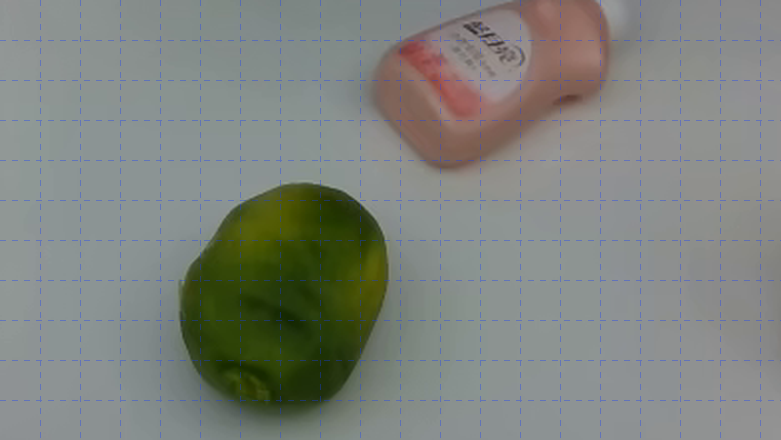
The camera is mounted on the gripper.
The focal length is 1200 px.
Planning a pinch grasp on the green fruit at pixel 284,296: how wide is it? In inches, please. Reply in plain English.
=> Edge to edge, the green fruit at pixel 284,296 spans 2.3in.
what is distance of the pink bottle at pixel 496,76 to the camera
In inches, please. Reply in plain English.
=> Looking through the camera, the pink bottle at pixel 496,76 is about 17.1in away.
